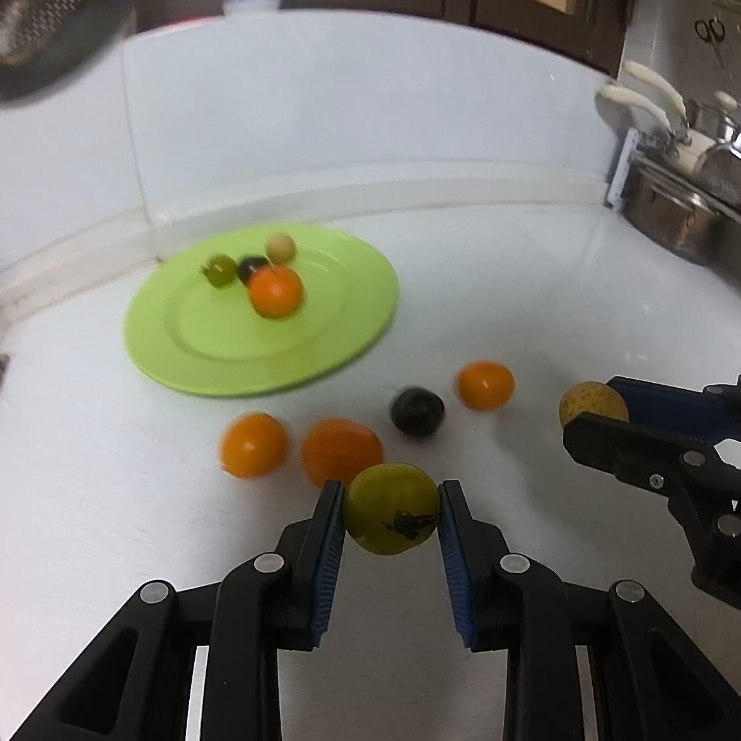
Q1. Which would the camera see as farther away: the dark fruit near (418, 410) or the lime-green plate?
A1. the lime-green plate

Q2. Judging by the image, how wide do you think the dark fruit near (418, 410) is? Roughly is fine. Don't use digits.
A2. three centimetres

Q3. Which would the camera see as farther away: the large orange near (337, 449) or the metal pot near (666, 210)?
A3. the metal pot

Q4. Quick check: how far is the large orange near (337, 449) from the metal pot near (666, 210)? Roughly is fine. Don't use digits.
A4. sixty-two centimetres

